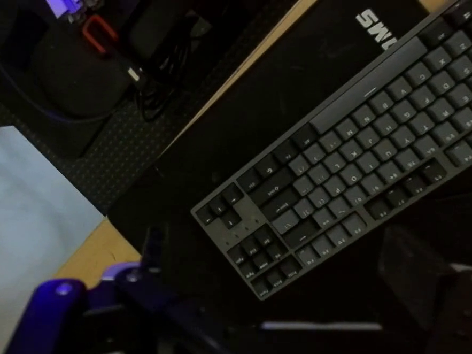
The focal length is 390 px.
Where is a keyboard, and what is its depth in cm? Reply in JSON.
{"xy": [446, 98], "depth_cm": 37.2}
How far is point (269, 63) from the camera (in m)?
0.409
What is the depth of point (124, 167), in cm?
133.4
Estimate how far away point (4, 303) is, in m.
0.847
